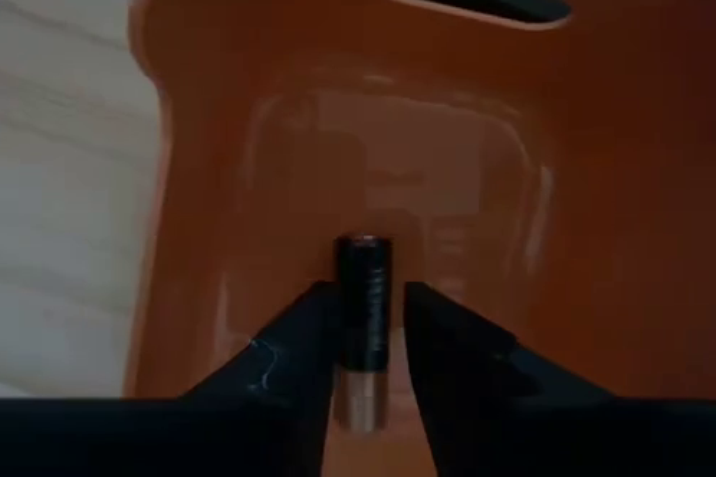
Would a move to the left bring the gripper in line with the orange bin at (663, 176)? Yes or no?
No
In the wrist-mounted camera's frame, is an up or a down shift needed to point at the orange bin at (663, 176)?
Up
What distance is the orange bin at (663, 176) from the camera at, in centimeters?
Approximately 9.3 centimeters
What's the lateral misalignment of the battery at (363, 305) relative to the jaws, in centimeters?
0.1 centimeters left
